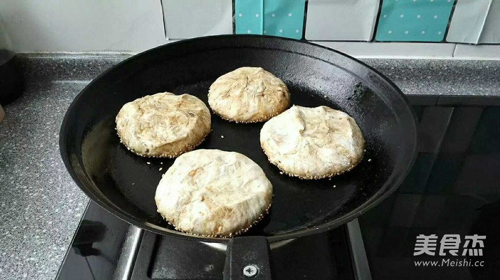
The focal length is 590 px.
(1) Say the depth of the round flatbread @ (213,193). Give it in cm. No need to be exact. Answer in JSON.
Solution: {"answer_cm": 55}
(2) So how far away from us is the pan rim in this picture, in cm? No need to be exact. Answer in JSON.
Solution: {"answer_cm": 48}
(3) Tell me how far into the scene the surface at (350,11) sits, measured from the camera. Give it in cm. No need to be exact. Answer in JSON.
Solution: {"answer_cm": 75}
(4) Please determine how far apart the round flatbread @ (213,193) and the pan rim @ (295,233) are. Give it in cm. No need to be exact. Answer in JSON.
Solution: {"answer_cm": 10}
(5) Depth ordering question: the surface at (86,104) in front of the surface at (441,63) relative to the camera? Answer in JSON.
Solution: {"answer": true}
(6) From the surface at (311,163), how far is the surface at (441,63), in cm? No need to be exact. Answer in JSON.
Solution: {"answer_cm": 31}
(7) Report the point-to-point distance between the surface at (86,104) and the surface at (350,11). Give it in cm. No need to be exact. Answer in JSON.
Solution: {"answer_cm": 35}
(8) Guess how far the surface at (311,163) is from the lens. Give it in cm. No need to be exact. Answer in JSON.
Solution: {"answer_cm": 59}
